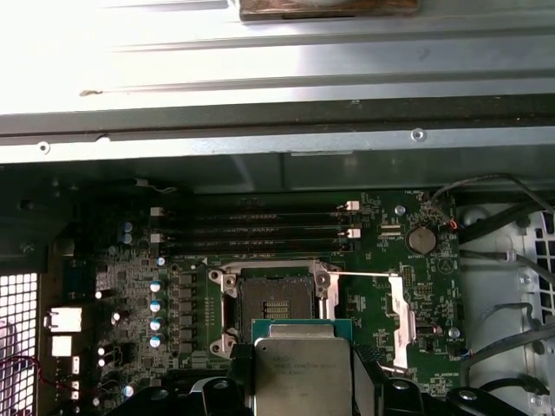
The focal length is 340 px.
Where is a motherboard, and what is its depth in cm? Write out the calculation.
Location: (193, 268)
Opposite edges: (102, 305), (460, 287)
Span in pixels = √((460 − 102)² + (305 − 287)²) = 358 px
Real span ≈ 28.0 cm
Distance = focal length × real span ÷ span in pixels = 340 × 28.0 ÷ 358 = 26.6 cm
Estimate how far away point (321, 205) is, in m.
0.268
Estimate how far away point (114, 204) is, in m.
0.276
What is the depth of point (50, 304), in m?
0.246
